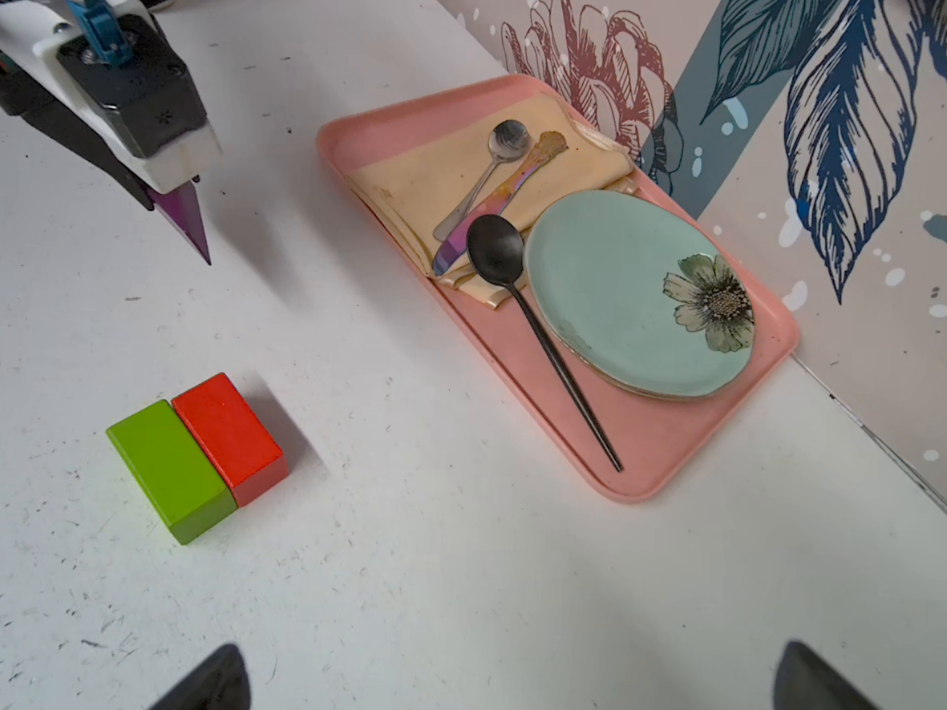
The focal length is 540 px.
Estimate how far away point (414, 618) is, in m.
0.29
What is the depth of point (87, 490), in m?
0.28
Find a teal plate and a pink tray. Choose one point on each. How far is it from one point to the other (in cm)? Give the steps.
Teal plate: pixel (638, 290), depth ≈ 44.8 cm
Pink tray: pixel (659, 433), depth ≈ 38.7 cm
Offset across the image ≈ 10.3 cm
Depth offset = 44.8 - 38.7 = 6.1 cm
Total distance = sqrt(offset across the image^2 + depth offset^2) = sqrt(10.3^2 + 6.1^2) = 12.0 cm
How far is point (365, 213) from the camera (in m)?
0.42
